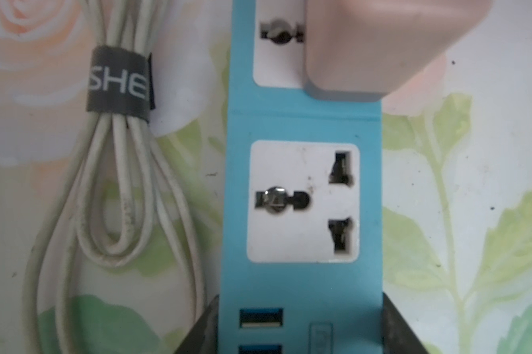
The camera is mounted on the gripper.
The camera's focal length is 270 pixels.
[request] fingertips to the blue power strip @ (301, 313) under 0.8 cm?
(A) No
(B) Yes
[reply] A
